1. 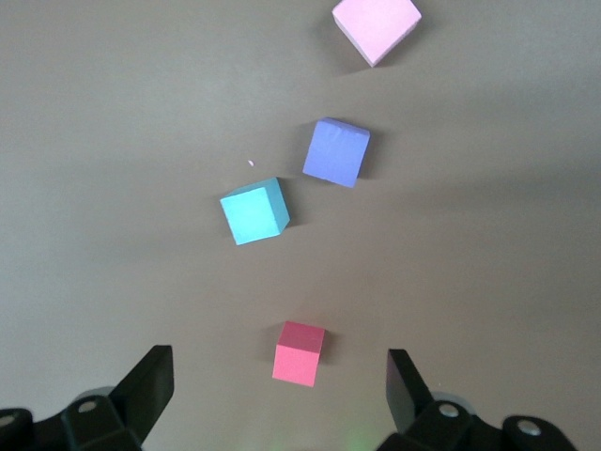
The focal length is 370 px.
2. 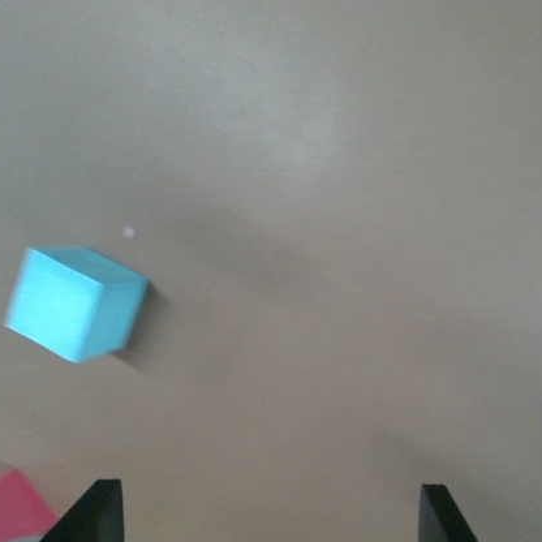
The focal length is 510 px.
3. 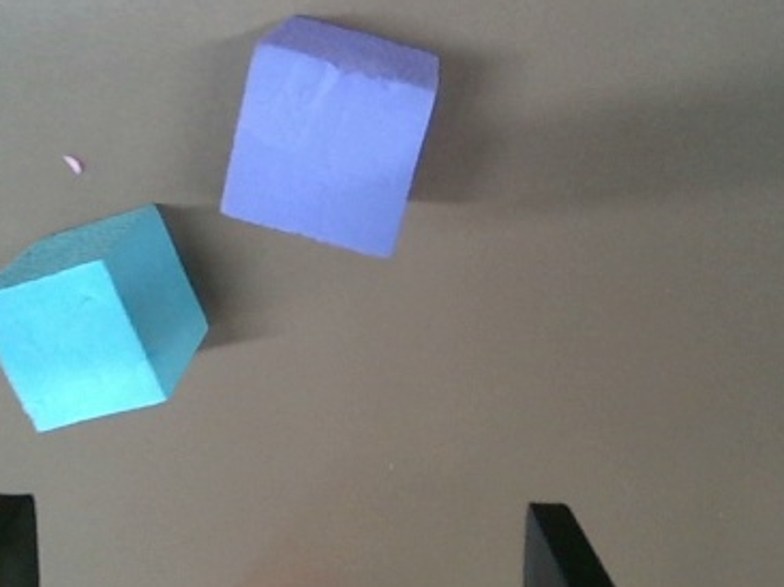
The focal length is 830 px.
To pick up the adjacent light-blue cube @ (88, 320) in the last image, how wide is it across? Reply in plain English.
The real-world width of the adjacent light-blue cube @ (88, 320) in the last image is close to 8.0 cm.
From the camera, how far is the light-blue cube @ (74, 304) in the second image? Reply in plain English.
The z-distance from the camera to the light-blue cube @ (74, 304) in the second image is 33.7 cm.
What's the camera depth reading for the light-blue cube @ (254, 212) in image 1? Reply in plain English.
From the look of it, the light-blue cube @ (254, 212) in image 1 is 43.7 cm from the camera.
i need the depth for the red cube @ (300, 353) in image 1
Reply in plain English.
The red cube @ (300, 353) in image 1 lies at roughly 50.0 cm from the camera.
